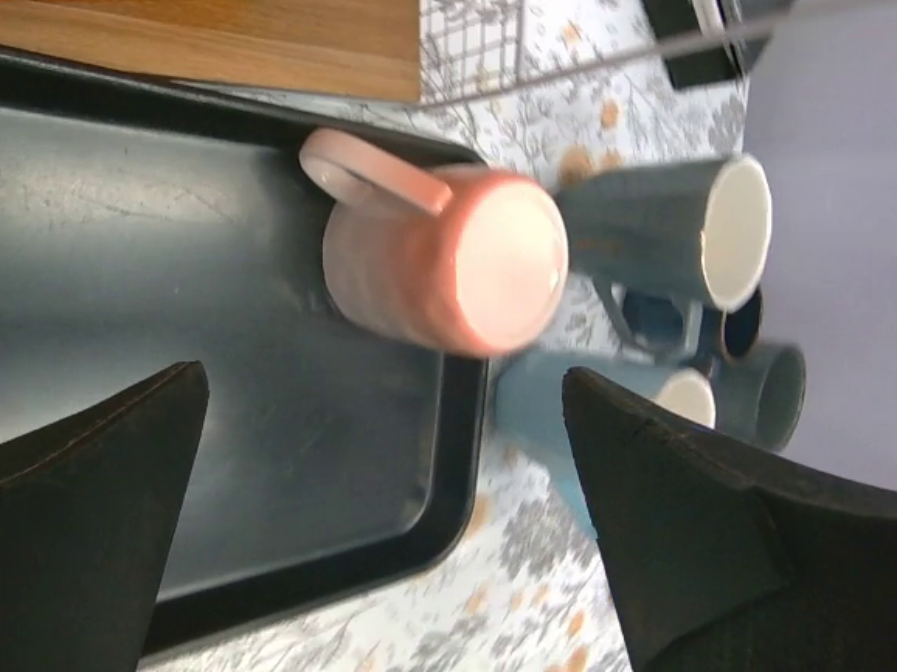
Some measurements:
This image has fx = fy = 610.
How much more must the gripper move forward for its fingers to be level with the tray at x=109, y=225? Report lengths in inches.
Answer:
3.9 in.
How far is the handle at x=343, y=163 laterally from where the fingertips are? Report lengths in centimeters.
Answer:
Left: 1.8 cm.
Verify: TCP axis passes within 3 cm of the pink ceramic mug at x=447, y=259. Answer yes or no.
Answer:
No.
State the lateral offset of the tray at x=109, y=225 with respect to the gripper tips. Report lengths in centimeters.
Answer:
Left: 11.2 cm.
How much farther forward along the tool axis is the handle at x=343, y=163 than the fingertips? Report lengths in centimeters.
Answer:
12.7 cm.
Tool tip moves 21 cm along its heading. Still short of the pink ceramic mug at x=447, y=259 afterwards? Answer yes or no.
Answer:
No.
